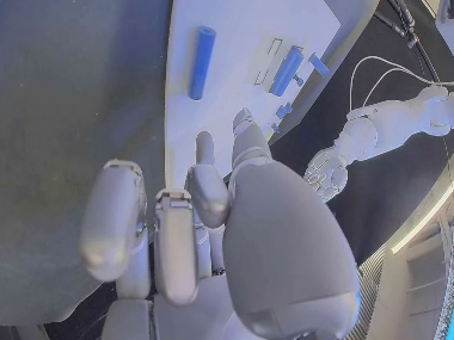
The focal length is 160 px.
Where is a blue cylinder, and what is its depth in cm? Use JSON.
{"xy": [206, 36], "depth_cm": 9.2}
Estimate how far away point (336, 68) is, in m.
0.573
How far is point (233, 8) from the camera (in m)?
0.100
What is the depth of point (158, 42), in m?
0.087
